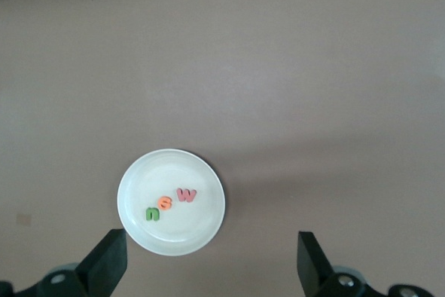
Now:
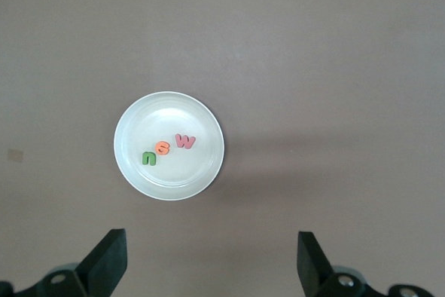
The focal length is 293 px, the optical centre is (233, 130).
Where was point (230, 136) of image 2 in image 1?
[230, 185]
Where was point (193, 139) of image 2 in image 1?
[194, 191]
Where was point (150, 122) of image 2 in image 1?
[151, 178]
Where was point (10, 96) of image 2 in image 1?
[18, 163]
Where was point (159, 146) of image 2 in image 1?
[161, 201]
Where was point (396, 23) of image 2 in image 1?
[382, 64]
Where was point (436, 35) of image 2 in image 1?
[423, 72]
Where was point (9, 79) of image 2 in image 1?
[16, 147]
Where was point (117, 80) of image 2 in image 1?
[117, 140]
